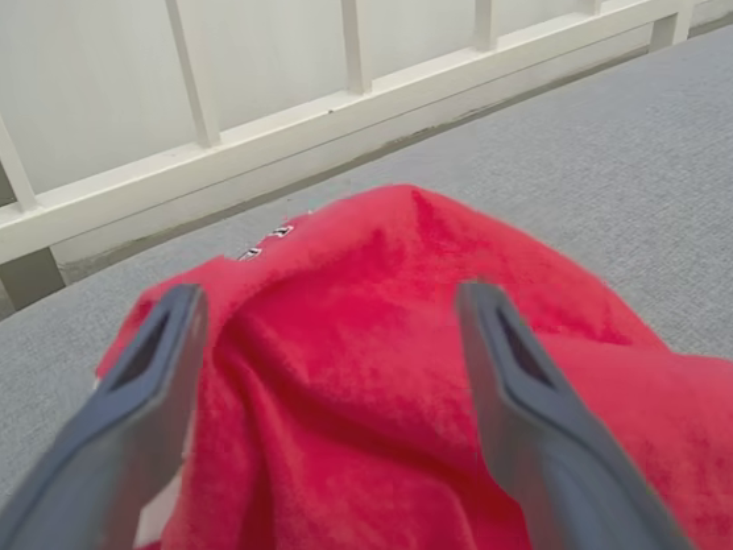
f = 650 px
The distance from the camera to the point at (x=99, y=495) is 69 millimetres.
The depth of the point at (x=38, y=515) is 64 millimetres.
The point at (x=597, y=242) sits 265 millimetres from the camera.
